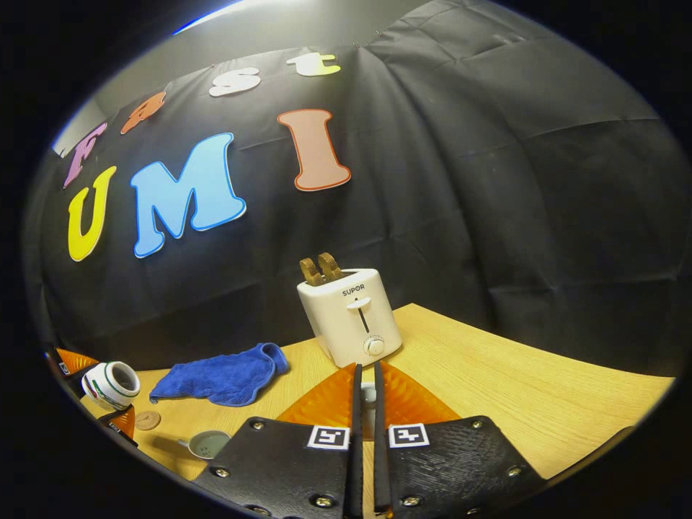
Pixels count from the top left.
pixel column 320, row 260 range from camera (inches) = 17.0
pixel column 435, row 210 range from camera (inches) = 20.8
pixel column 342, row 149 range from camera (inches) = 24.3
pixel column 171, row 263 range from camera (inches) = 17.9
